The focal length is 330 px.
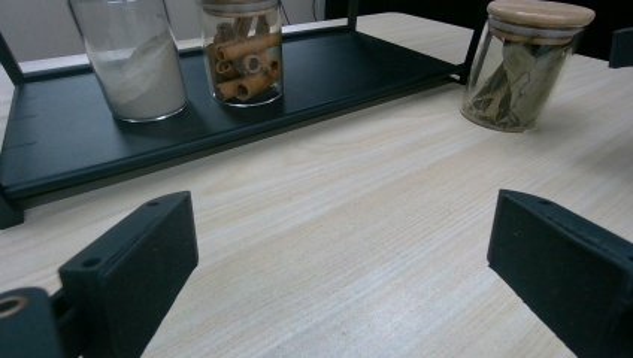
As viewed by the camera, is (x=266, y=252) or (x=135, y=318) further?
(x=266, y=252)

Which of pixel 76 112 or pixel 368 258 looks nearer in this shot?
pixel 368 258

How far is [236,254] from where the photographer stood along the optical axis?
16.3cm

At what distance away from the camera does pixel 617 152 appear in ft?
0.82

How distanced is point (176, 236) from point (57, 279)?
11.2cm

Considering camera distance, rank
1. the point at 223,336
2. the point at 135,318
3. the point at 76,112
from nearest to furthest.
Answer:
the point at 135,318 → the point at 223,336 → the point at 76,112

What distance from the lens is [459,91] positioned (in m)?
0.35

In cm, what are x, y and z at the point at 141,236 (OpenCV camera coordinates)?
(-3.7, 1.2, 6.7)

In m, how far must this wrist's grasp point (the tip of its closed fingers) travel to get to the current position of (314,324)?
0.06

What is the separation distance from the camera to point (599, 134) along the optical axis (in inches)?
10.73

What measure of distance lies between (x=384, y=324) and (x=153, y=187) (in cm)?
16.0

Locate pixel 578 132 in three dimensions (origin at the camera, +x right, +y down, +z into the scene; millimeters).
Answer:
(226, -41, 277)

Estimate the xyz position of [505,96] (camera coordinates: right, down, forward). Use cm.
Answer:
(15.0, -6.7, 25.6)

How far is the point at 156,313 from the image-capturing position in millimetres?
73

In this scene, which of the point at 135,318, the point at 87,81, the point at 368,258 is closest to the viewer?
the point at 135,318

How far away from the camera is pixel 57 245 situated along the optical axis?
0.16m

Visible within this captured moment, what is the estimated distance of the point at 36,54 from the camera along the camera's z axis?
4.196ft

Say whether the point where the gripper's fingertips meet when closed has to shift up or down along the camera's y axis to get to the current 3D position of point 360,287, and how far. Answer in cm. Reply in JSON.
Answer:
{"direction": "down", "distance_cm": 4.2}

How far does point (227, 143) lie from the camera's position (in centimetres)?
24.8

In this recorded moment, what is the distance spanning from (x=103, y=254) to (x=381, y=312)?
0.369 feet

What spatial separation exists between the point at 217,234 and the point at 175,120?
5.08 inches

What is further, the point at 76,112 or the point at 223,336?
the point at 76,112

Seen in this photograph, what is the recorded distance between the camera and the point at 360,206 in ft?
0.64

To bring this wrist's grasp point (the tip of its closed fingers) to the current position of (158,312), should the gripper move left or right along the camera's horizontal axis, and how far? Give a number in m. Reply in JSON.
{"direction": "left", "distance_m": 0.046}

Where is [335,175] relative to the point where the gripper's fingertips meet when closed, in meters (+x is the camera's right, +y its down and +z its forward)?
(0.003, -0.011, 0.107)

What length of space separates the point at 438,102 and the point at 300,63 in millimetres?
159

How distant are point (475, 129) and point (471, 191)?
0.314 ft
